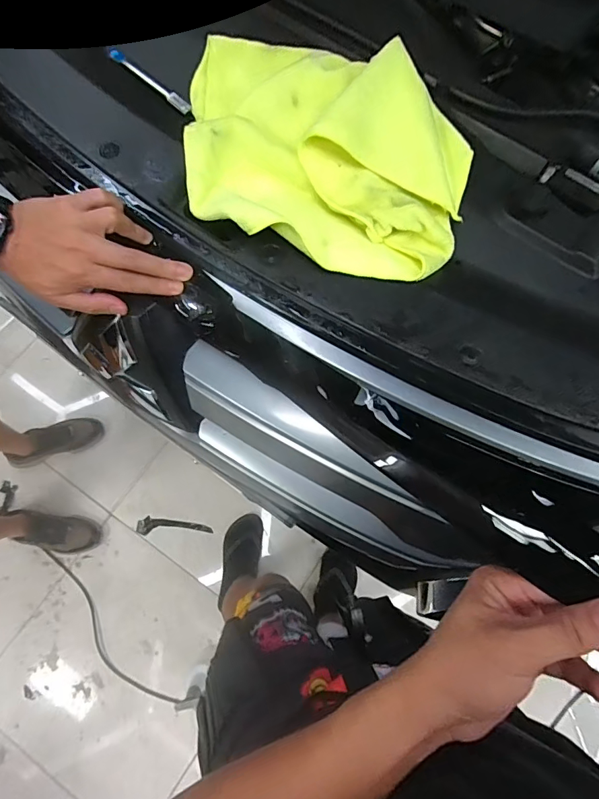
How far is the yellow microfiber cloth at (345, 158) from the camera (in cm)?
41.8
